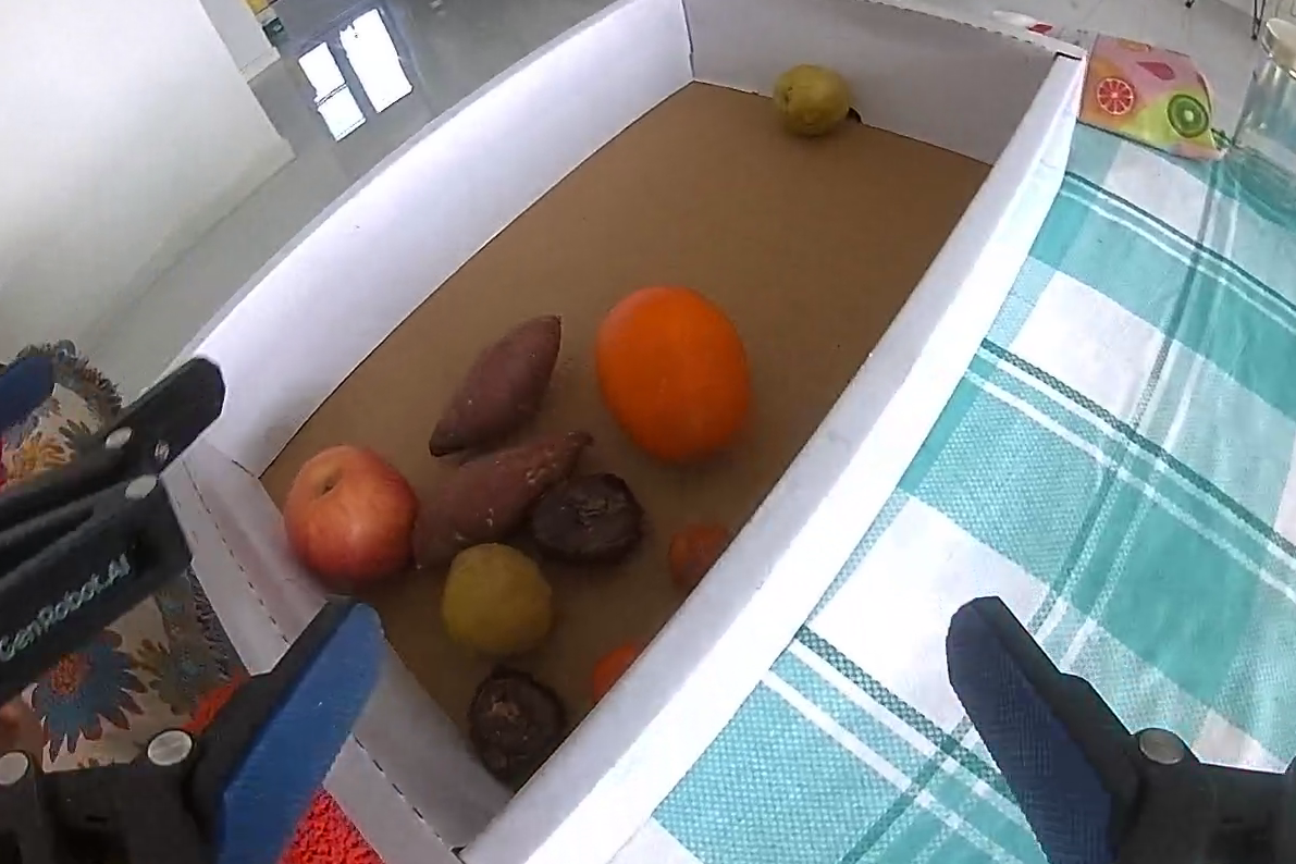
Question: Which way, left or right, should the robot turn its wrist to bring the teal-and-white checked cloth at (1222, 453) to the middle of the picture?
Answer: right

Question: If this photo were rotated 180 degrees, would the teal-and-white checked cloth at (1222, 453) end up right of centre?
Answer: no

